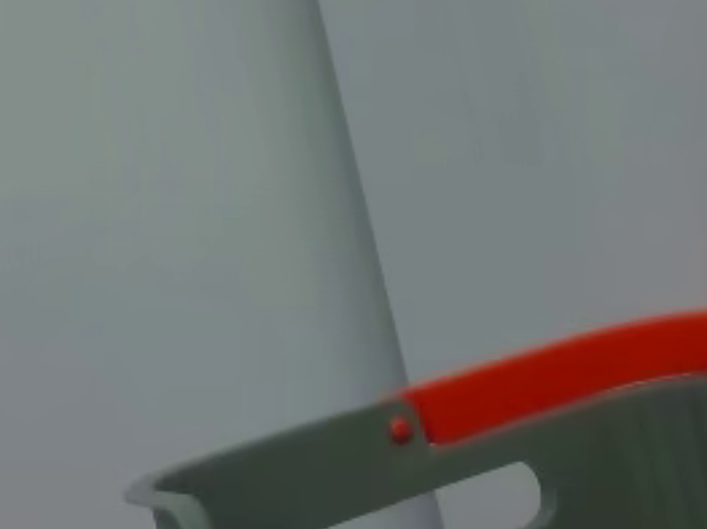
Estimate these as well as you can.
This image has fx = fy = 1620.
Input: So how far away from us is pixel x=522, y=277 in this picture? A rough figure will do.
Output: 78 cm, roughly.
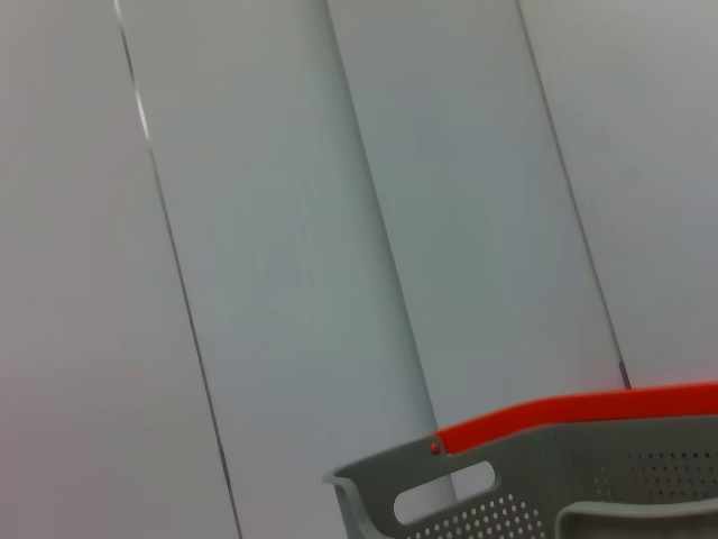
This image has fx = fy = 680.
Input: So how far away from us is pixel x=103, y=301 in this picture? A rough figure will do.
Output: 84 cm, roughly.
